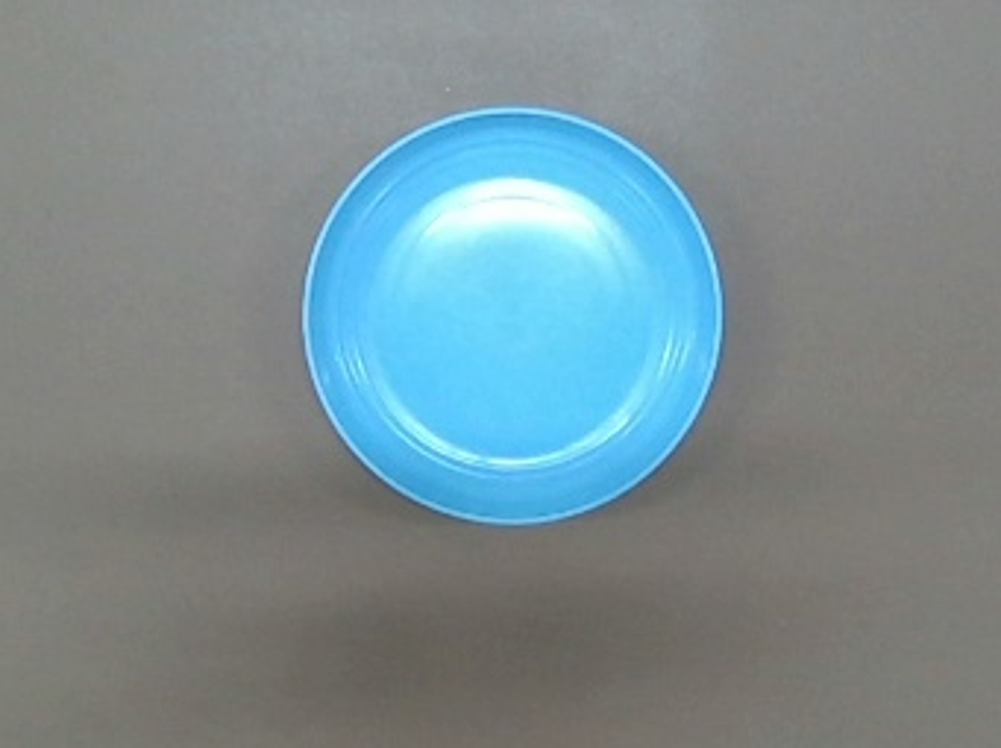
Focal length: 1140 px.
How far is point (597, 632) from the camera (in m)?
0.59
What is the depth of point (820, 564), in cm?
58.3
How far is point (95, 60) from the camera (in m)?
0.54
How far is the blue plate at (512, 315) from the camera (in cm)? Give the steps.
Actual size ≈ 19.6 cm
Edges: (306, 316), (720, 316)
Size in the image = 720 - 306 = 414 px
Depth = focal length · actual size / size in the image = 1140 · 19.6 / 414 = 54.0 cm
